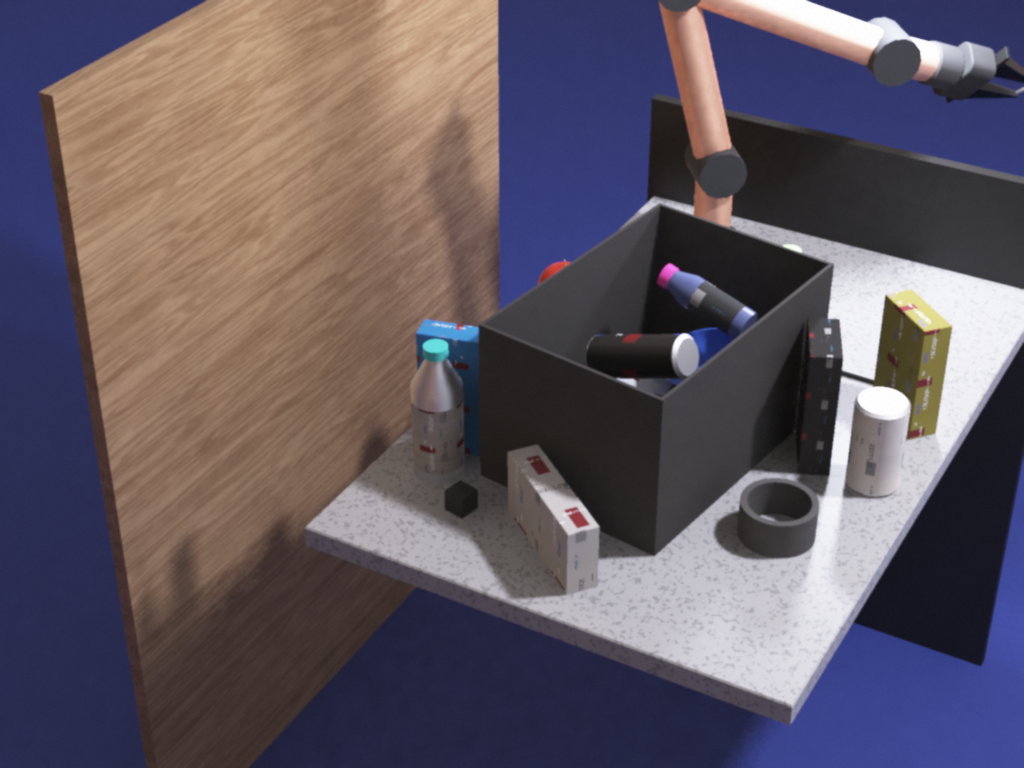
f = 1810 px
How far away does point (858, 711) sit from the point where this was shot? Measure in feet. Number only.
10

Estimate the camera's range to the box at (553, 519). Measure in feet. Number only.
7

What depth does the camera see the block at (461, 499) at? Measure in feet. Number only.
7

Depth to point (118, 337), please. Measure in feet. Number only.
7

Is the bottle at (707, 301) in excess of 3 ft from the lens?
Yes

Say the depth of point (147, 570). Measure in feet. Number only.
8

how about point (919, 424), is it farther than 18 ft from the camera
No

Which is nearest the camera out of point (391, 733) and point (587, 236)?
point (391, 733)

